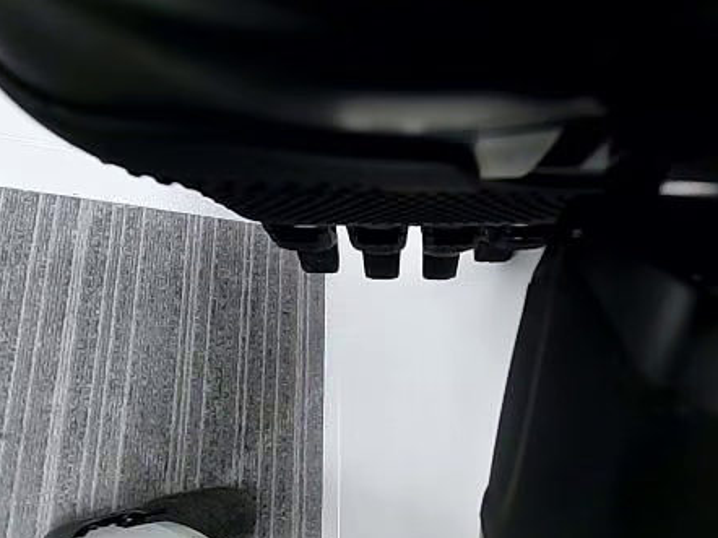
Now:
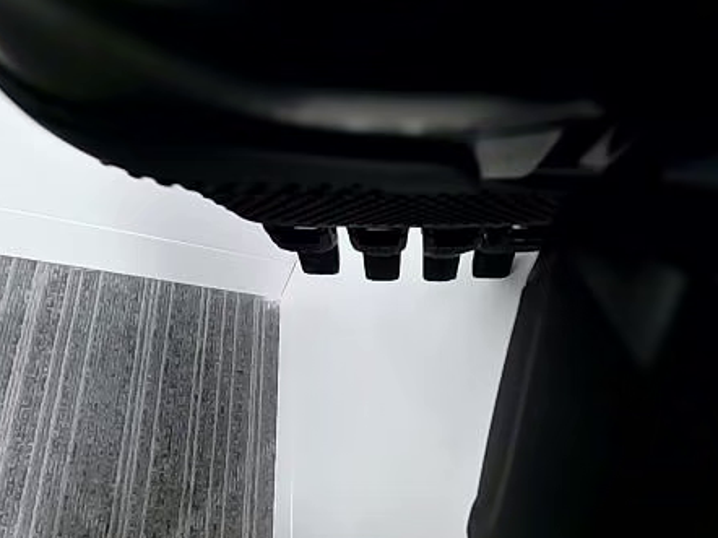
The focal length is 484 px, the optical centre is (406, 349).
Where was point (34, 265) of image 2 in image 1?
[78, 203]
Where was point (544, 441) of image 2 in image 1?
on the gripper
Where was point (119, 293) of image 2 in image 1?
[163, 231]
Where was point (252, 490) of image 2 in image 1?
[301, 432]
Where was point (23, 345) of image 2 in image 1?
[74, 287]
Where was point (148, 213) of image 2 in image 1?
hidden
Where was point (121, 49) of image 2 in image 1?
on the gripper
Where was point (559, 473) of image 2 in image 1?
on the gripper
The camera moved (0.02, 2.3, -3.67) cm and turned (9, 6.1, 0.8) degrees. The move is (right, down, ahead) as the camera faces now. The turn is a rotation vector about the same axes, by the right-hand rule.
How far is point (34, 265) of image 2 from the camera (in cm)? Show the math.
In image 1: (78, 203)
Lens distortion: small
Without the rotation = (78, 203) rotated by (-9, -6.1, -0.8) degrees = (9, 280)
Shift in x = 9 - 34 = -25 px
Pixels from centre = 9 - 406 = -397 px
Depth = (focal length × move right - pixels from centre × move ahead) / shift = (484 × 0.02 - (-397) × (-3.67)) / (-25) = (9.68 - 1456.99) / (-25) = -1447.31 / (-25) = 57.9 cm
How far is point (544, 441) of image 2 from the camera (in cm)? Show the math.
In image 1: it moves with the camera, so can't triangulate
Depth ≈ 5.1 cm
